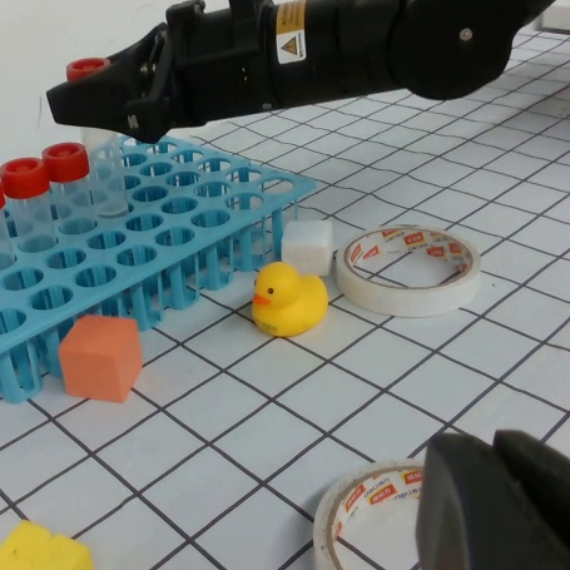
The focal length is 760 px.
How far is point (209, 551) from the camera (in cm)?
34.2
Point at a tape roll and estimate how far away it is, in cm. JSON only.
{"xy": [411, 302], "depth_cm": 48.4}
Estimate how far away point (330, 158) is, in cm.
72.7
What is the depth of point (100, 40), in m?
0.682
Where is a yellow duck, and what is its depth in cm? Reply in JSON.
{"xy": [290, 305], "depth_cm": 47.4}
